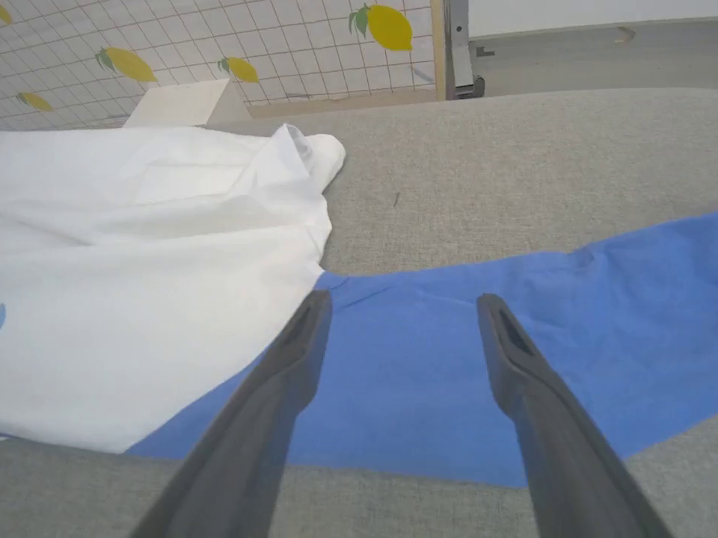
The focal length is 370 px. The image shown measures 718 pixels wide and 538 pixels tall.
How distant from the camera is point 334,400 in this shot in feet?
0.632

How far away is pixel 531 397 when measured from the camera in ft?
0.247

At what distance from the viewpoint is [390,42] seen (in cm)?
71.9

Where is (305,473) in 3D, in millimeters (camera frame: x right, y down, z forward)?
(-25, 98, 178)

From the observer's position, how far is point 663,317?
17.7cm

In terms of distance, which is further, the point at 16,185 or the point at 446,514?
the point at 16,185

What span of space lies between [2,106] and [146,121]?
0.528m

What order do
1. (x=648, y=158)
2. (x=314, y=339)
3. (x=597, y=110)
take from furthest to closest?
(x=597, y=110)
(x=648, y=158)
(x=314, y=339)

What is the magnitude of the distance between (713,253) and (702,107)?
0.544 ft

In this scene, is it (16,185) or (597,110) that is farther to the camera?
(16,185)

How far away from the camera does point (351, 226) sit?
0.252 meters

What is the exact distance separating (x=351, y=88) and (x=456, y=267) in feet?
2.393

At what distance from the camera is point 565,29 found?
2.631 ft

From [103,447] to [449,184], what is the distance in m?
0.261

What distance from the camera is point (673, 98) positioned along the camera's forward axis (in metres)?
0.277

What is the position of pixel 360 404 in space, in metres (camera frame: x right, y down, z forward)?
(0.001, 0.069, 0.188)

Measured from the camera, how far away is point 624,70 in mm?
781

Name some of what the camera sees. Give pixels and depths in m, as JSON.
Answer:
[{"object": "garment", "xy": [137, 246], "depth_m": 0.265}]
